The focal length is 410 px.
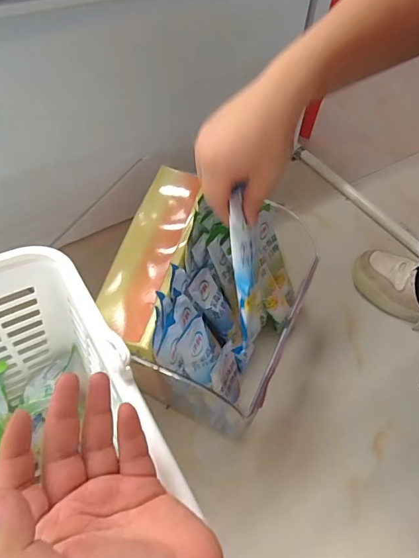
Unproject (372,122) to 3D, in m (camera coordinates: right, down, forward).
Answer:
(0.337, -0.326, 0.791)

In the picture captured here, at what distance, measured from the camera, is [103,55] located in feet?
1.490

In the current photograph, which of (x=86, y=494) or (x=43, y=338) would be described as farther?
(x=43, y=338)

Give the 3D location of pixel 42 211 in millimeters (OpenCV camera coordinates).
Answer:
(-241, -103, 582)

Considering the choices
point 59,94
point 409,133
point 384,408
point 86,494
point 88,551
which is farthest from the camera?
point 409,133

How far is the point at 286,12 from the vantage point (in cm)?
53.5

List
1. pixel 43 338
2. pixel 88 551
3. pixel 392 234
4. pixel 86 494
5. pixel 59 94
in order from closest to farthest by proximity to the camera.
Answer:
pixel 88 551, pixel 86 494, pixel 43 338, pixel 59 94, pixel 392 234

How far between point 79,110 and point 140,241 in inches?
7.73

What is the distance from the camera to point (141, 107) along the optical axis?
20.99 inches

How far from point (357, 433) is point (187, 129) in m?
0.458

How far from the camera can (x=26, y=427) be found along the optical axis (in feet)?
0.756

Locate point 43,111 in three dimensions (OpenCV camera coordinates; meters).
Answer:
(-0.206, -0.211, 0.479)

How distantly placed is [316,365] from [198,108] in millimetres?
394

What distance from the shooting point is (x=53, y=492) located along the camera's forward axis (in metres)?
0.231

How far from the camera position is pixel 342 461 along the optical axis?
494mm

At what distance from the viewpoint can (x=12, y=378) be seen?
443 millimetres

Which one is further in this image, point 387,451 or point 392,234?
point 392,234

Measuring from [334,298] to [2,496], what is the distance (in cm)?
51.8

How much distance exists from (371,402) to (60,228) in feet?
1.631

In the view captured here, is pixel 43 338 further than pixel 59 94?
No

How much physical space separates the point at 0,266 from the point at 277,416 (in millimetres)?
354

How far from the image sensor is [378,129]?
2.609ft

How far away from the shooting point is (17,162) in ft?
1.677
